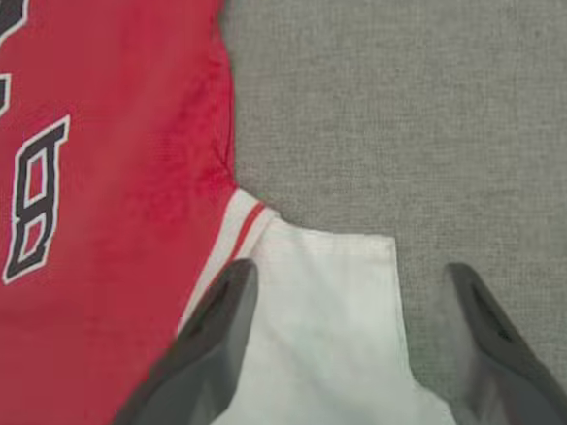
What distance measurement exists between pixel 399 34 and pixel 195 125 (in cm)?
8.9

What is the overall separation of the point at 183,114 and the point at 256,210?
0.052 meters

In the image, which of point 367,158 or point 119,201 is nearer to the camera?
point 367,158

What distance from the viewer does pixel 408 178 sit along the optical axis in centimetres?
17.5

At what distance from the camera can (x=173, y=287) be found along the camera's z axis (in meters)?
0.195

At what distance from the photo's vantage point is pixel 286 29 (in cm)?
19.7

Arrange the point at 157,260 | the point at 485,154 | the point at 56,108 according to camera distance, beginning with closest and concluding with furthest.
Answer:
1. the point at 485,154
2. the point at 157,260
3. the point at 56,108

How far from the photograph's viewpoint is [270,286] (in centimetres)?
17.9

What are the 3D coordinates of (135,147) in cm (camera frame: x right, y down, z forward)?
(-6.1, -2.7, 20.7)

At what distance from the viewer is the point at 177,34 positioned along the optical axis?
0.685 feet

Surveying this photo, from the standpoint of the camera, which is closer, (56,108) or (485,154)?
(485,154)

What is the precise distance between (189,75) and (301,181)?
0.067 m

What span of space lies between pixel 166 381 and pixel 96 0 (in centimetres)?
20.4

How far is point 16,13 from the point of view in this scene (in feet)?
0.780

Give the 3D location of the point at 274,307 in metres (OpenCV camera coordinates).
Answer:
(-0.003, 0.036, 0.178)

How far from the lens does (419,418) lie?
0.157m

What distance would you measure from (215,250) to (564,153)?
0.444ft

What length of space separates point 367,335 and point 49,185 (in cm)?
15.2

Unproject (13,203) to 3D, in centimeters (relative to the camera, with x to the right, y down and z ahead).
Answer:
(-11.9, -0.4, 22.2)

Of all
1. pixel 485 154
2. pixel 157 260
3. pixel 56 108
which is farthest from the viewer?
pixel 56 108

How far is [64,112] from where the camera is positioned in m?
0.220

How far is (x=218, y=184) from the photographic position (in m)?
0.194

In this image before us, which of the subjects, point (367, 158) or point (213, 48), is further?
point (213, 48)
